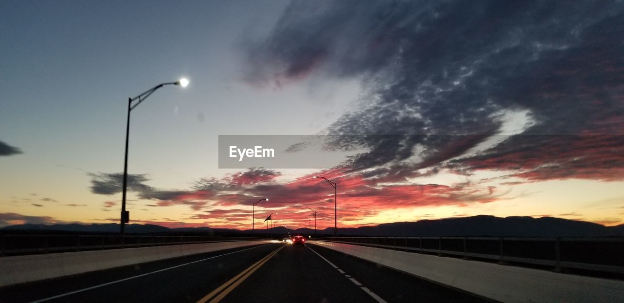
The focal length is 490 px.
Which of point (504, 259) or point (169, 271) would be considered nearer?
point (504, 259)

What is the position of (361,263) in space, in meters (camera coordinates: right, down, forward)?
(2.71, 6.12, 26.97)

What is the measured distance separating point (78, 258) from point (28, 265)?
314cm

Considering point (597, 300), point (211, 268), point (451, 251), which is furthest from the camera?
point (211, 268)

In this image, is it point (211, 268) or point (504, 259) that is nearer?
point (504, 259)

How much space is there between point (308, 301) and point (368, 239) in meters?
27.6

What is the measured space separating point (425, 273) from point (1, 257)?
1325cm

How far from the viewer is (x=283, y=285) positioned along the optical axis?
14836 mm

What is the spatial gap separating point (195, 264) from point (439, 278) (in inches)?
544

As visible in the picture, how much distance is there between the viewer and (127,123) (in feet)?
86.1

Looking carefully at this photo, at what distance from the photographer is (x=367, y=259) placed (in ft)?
99.2

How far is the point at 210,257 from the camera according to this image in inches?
1276

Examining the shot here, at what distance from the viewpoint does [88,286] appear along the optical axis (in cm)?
1407

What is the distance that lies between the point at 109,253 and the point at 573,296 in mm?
18537

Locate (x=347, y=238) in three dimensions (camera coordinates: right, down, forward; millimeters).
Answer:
(3832, 9357, 52719)

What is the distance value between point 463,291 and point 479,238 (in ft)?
6.97

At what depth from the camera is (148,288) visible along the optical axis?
13.6 metres

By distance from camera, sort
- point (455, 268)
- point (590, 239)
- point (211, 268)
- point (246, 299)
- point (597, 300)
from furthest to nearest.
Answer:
point (211, 268) → point (455, 268) → point (246, 299) → point (590, 239) → point (597, 300)

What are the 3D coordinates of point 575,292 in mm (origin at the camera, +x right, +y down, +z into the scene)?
(4338, 2319, 8102)

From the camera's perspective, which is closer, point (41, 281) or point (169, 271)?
point (41, 281)

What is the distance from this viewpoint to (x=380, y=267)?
23469mm

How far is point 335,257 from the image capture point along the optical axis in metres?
33.4

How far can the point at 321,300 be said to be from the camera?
455 inches
